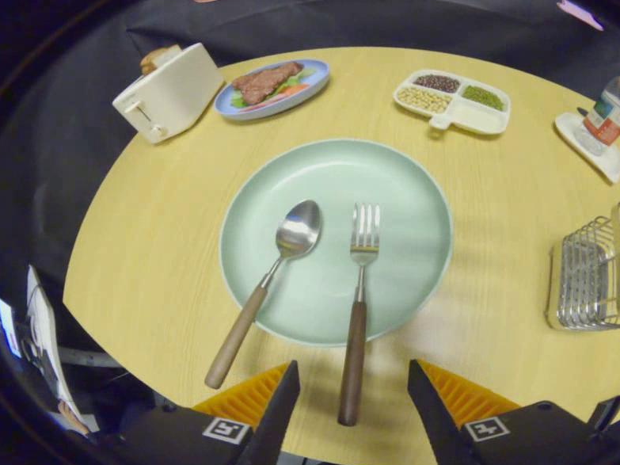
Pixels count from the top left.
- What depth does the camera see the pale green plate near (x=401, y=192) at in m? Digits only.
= 0.229
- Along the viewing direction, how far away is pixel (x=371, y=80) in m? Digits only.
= 0.358
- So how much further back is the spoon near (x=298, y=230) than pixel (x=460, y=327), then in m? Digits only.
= 0.065
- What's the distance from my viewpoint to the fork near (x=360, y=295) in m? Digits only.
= 0.193
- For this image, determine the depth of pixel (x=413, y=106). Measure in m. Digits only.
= 0.277
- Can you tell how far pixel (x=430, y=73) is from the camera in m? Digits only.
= 0.324
